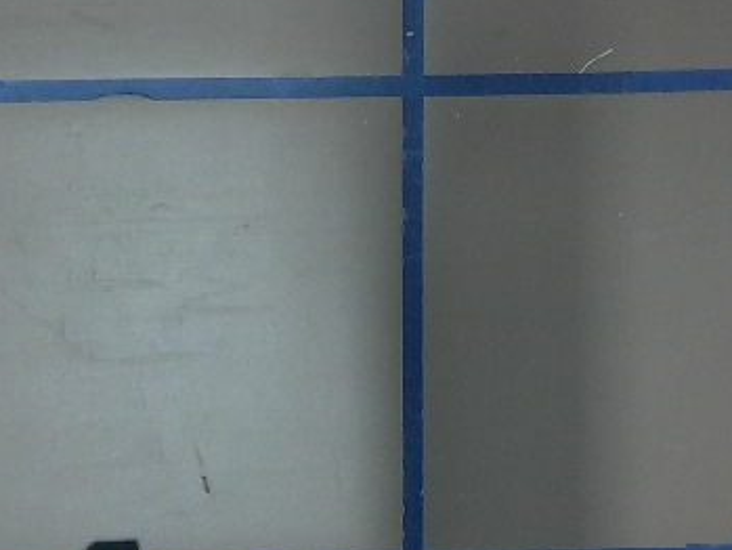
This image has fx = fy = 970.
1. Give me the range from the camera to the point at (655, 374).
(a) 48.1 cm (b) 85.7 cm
a
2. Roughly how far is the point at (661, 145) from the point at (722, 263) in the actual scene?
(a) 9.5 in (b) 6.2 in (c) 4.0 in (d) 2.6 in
d
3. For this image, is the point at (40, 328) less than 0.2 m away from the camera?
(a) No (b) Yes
a
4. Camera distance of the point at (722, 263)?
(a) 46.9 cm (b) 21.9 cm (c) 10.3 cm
a
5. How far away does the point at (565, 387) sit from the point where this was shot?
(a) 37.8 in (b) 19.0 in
b
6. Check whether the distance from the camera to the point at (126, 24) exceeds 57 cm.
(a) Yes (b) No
b
